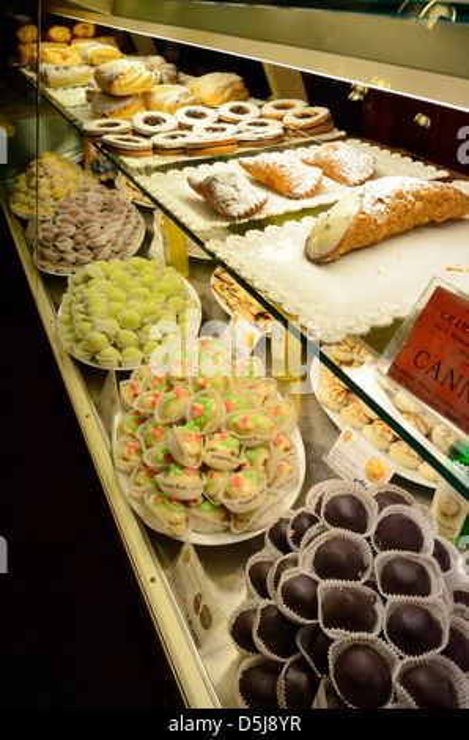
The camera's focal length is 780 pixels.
what is distance of the white ceramic plate located at (225, 534) to the camera
(Unit: centimeters)
Answer: 108.3
Let me know the depth of the ring shaped pastry located at (128, 144). (Unit: centimeters)
Answer: 118.9
Check: the spot at (299, 600) nearer than 200 cm to camera?
Answer: Yes
Where along the depth axis is the spot at (336, 616), counting from the camera in centimeters?
Answer: 80.2
quick check: the spot at (420, 551) or the spot at (260, 463) closer to cam?
Answer: spot at (420, 551)
Distance from the spot at (260, 463) to the white ceramic plate located at (225, 534) in centimeters?
Answer: 11.0
